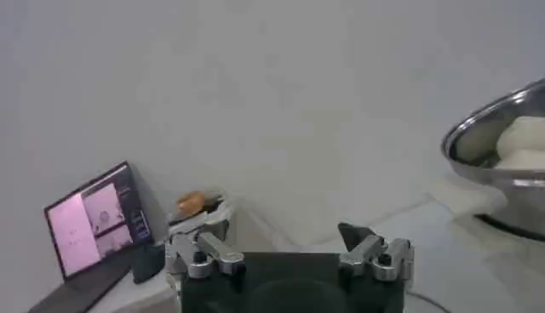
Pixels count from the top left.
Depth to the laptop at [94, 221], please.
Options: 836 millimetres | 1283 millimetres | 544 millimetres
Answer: 836 millimetres
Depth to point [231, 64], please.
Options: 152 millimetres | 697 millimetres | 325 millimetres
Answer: 697 millimetres
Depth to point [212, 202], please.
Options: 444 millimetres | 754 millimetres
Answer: 754 millimetres
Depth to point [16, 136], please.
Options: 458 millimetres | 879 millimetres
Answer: 879 millimetres
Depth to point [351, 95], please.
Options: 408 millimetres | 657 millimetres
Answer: 657 millimetres
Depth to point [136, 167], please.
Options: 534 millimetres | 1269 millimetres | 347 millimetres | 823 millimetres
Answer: 823 millimetres
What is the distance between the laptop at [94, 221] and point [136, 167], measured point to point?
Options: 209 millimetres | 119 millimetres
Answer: 209 millimetres
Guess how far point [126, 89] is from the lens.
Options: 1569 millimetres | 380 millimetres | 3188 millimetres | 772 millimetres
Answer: 772 millimetres
